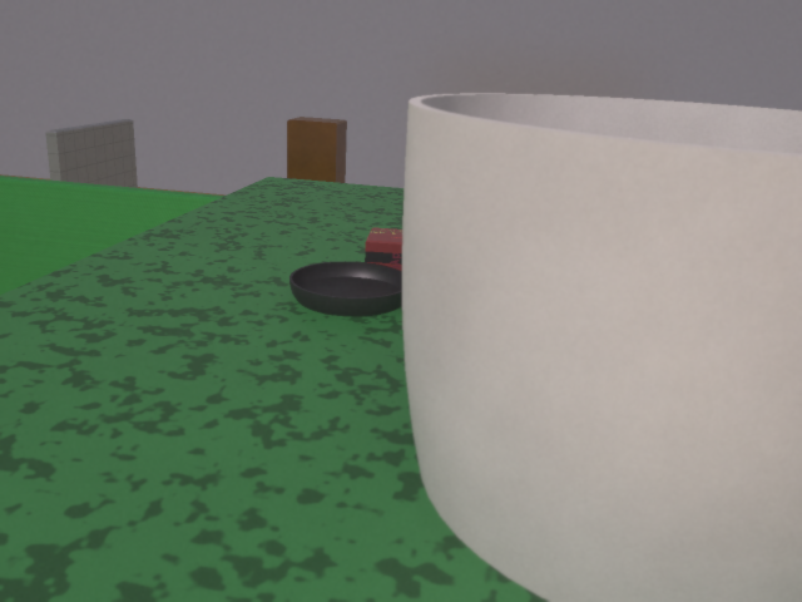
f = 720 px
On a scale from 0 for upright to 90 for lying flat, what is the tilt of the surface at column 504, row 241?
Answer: 1 degree
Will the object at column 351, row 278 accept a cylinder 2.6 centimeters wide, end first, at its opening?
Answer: yes
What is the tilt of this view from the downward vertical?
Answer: 71 degrees
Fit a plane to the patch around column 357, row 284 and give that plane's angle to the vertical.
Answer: 90 degrees
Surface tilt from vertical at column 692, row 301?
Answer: 1 degree
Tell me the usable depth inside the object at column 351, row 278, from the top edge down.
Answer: 0.7 centimeters
